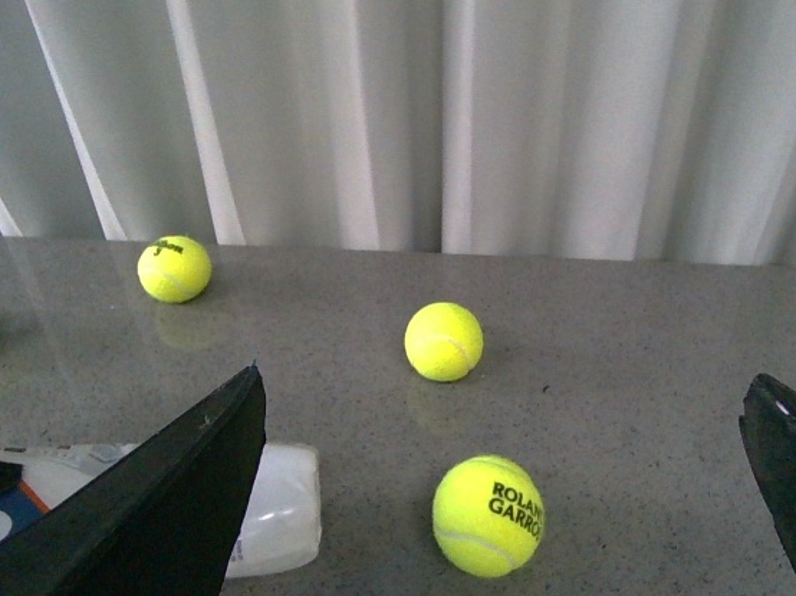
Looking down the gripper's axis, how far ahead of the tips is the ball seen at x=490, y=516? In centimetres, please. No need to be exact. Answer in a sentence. It's 13cm.
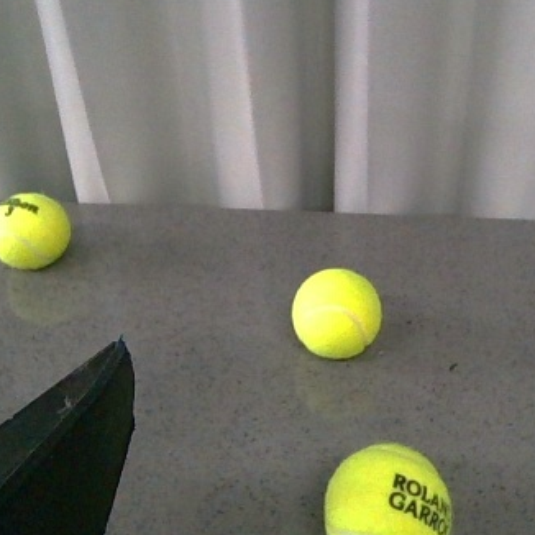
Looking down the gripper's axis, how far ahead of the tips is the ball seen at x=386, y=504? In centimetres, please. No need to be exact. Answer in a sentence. It's 14cm.
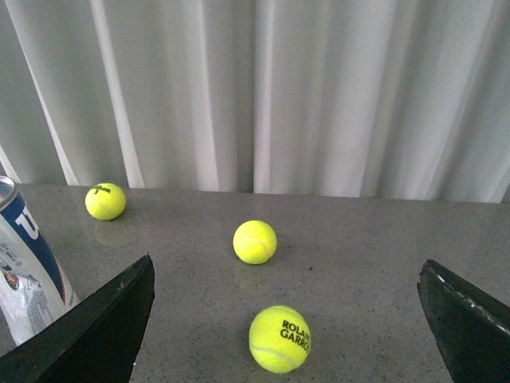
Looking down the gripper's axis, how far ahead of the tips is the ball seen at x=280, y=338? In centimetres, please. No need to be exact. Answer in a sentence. It's 13cm.
